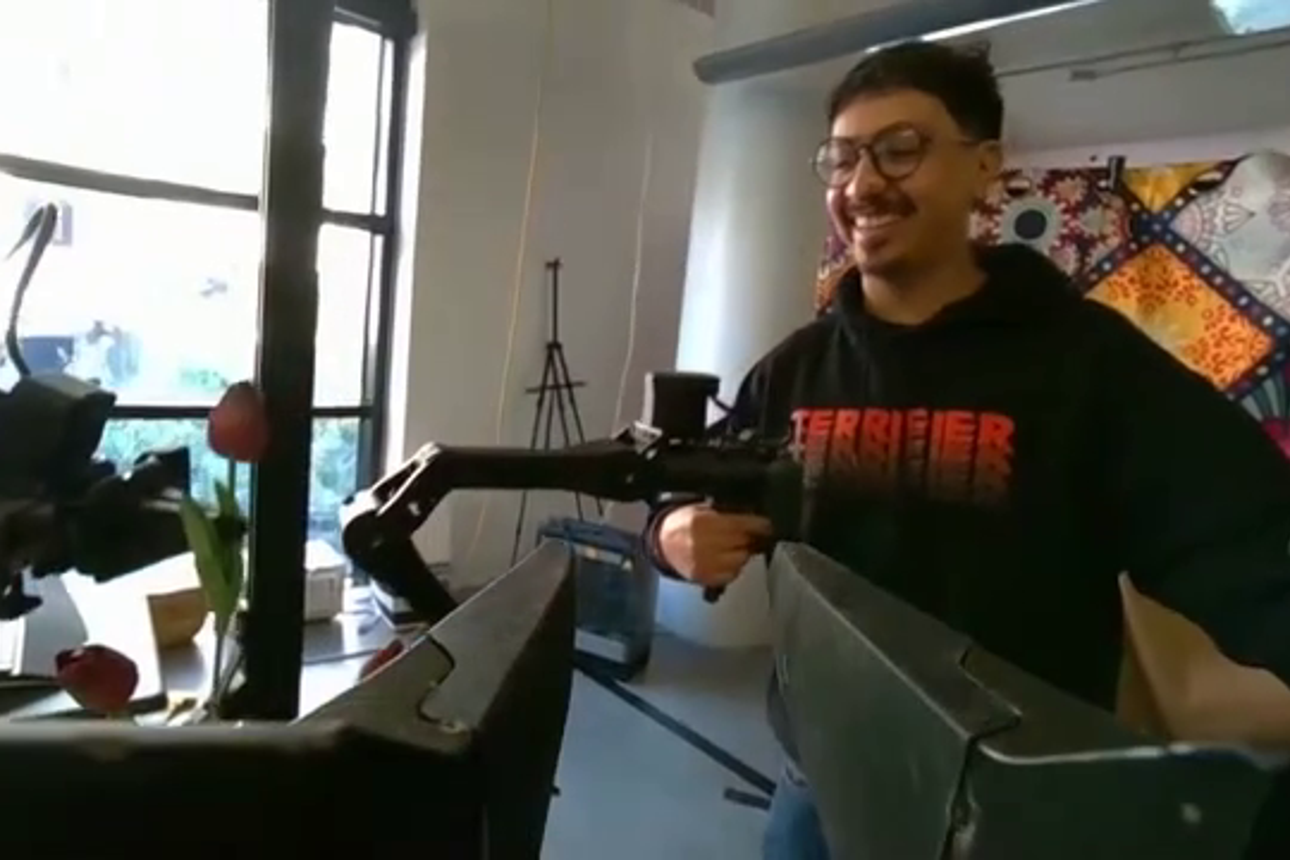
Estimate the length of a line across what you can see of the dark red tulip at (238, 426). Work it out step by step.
Real size ≈ 5.7 cm
Edge pixels: (238, 383), (238, 462)
Apparent size = 462 − 383 = 79 px
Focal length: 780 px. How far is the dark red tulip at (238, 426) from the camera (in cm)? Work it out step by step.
Distance from the camera = focal length × real size ÷ apparent size = 780 × 5.7 ÷ 79 = 56.3 cm
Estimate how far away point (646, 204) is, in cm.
374.0
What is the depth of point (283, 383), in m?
0.569
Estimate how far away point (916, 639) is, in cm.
7.3
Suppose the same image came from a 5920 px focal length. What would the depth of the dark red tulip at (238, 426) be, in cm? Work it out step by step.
Distance from the camera = focal length × real size ÷ apparent size = 5920 × 5.7 ÷ 79 = 427.1 cm
